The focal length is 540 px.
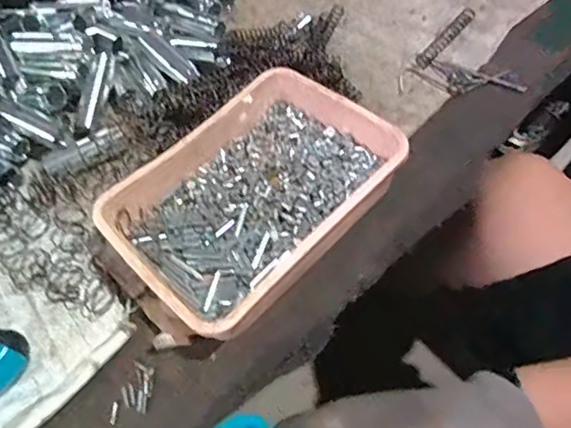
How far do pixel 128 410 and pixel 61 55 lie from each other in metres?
0.31

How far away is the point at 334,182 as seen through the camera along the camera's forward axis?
0.41 metres

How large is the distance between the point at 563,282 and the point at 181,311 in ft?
1.18

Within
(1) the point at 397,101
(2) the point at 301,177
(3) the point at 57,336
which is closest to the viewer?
(3) the point at 57,336

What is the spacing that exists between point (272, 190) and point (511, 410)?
21.3cm

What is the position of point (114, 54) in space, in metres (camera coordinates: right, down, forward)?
(-0.161, -0.150, 0.494)

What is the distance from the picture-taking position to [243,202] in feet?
1.35

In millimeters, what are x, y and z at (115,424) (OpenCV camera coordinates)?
(-105, 130, 332)

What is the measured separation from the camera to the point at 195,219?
1.322 feet

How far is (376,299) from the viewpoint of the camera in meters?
0.93

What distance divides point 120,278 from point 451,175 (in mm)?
264

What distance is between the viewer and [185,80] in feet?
1.58

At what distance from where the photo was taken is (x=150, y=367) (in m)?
0.35

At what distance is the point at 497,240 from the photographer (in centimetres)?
49.8

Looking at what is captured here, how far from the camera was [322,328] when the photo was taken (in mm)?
371

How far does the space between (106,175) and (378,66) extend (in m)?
0.26

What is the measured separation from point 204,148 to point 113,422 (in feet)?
0.66

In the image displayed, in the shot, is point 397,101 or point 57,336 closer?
point 57,336

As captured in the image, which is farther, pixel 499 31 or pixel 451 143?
pixel 499 31

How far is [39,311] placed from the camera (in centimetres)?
38.2

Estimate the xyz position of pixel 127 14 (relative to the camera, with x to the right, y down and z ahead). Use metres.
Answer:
(-0.161, -0.204, 0.536)

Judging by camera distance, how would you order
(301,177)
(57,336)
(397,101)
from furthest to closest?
(397,101), (301,177), (57,336)
